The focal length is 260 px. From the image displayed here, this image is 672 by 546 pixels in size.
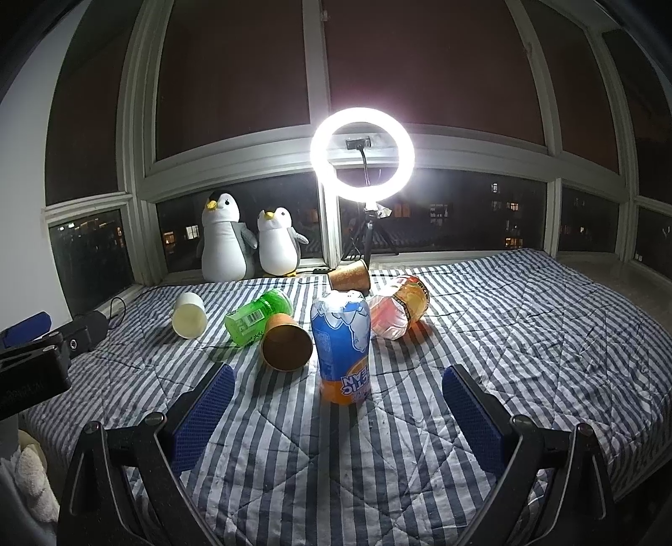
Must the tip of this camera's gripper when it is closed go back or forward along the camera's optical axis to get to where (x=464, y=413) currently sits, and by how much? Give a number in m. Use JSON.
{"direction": "back", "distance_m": 0.042}

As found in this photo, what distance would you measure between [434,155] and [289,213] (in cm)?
52.1

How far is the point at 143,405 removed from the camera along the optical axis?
27.9 centimetres

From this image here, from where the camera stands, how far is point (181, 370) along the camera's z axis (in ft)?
1.20

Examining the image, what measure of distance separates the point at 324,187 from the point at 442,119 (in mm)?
480

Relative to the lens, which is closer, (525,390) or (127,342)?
(525,390)

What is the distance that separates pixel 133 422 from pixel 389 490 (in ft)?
1.12

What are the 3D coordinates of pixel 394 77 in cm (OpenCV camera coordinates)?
(19.1, -70.9, 62.6)

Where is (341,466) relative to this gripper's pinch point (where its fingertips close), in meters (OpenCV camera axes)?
(0.004, 0.140, 0.087)

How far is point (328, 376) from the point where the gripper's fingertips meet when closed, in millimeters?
173

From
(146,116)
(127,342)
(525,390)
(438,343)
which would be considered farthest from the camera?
(146,116)

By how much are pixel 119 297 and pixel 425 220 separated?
1.13 meters

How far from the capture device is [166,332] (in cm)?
48.6

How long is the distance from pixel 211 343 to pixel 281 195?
0.56 metres

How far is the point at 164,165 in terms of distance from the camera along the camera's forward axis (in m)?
0.70

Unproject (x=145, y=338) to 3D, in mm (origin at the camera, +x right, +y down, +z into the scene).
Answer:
(-430, 108, 459)

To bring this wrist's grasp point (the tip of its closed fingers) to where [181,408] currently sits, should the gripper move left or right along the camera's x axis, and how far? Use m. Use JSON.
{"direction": "left", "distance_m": 0.057}

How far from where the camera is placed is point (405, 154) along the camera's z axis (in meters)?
0.57

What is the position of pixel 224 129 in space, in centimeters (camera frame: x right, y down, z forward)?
(-37.7, -53.9, 68.8)

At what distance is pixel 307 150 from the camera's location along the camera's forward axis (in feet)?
2.28

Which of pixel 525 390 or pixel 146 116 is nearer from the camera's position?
pixel 525 390

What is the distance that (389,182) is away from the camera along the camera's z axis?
64.4 cm

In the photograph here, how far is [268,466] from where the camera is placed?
215 millimetres

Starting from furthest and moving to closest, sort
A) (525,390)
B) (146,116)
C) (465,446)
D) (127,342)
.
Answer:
(146,116), (127,342), (525,390), (465,446)

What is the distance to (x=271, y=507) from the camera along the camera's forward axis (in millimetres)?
172
